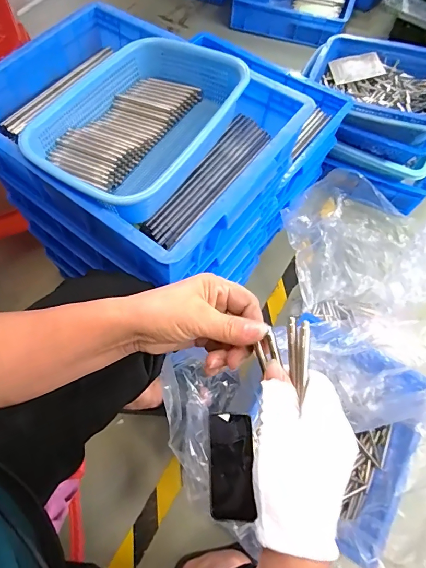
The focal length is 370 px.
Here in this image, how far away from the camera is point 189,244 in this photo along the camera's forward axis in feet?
1.272

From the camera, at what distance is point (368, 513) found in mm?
669

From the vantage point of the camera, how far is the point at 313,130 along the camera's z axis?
805 mm

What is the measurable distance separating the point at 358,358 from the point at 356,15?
145.3 cm

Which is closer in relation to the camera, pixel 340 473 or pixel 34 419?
pixel 340 473

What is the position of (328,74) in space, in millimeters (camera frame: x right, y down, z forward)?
(281, -533, 951)

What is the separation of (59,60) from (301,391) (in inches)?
23.41

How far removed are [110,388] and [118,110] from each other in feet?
1.280

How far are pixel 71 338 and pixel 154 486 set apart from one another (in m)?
0.537

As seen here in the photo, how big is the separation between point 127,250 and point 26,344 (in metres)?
0.193

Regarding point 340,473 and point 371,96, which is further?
point 371,96

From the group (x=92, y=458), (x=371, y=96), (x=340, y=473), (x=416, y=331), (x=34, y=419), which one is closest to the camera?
(x=340, y=473)

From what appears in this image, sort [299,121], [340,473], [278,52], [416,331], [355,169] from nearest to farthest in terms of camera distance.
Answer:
[340,473]
[299,121]
[416,331]
[355,169]
[278,52]

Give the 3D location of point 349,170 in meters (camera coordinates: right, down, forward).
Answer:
(0.336, -0.295, 0.987)

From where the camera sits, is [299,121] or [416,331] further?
[416,331]

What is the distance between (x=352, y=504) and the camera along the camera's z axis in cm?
71.8

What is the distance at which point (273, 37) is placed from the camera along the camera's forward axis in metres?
1.345

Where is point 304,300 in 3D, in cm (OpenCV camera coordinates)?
(19.3, 3.1, 86.9)

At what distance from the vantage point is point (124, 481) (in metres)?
0.725

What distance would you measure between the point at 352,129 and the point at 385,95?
12.2cm

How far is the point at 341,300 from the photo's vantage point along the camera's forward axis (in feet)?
2.990

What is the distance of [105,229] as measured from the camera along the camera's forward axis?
47.6cm

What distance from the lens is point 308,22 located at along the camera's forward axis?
1286 mm
